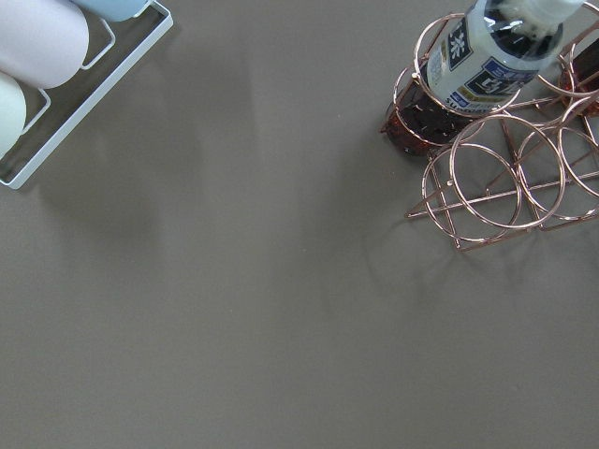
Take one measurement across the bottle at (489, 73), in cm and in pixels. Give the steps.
Actual span ≈ 6.0 cm
Opposite edges: (449, 33), (512, 96)
Apparent span = √((512 − 449)² + (96 − 33)²) = 89 px
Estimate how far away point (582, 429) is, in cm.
39.3
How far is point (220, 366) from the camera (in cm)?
38.2
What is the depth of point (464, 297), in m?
0.409
